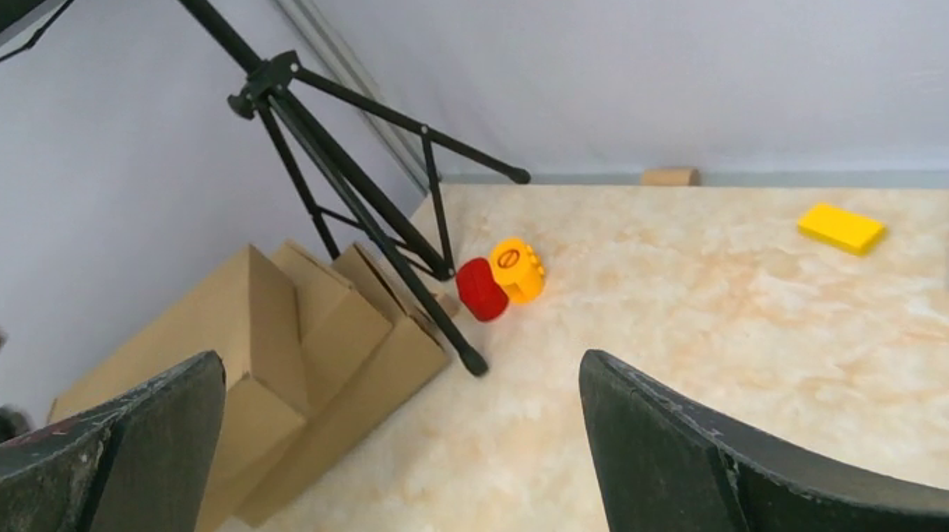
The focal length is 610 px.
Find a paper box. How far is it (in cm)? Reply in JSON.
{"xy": [341, 323], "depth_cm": 52.2}
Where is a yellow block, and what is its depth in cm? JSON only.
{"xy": [830, 225], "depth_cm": 43.4}
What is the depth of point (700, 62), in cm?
48.9
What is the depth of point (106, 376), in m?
0.56
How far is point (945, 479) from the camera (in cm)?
31.4
